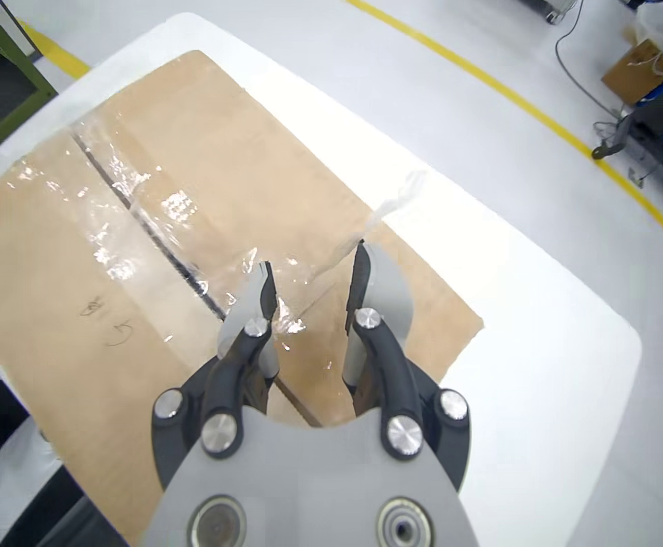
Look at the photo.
Query: Is the spot at pixel (429, 385) at less than 0.1 meters from the camera?
Result: yes
Query: Need depth of the spot at pixel (260, 287) from the camera.
Result: 0.102 meters
Query: Where along the depth axis is the spot at pixel (232, 246), counting from the camera?
Result: 0.161 meters
Query: At what distance from the camera does the spot at pixel (442, 14) appear?
Result: 1.547 meters
